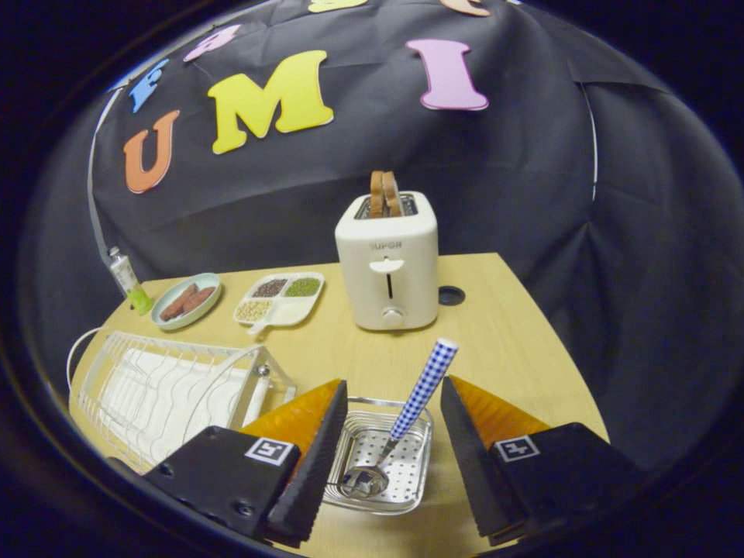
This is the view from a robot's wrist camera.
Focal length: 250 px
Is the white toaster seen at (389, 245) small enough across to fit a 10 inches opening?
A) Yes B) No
A

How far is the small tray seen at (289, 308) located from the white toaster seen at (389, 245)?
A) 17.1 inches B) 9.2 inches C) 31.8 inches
B

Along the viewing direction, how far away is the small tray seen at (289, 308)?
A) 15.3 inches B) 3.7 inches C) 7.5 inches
A

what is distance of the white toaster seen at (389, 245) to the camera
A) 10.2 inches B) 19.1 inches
A

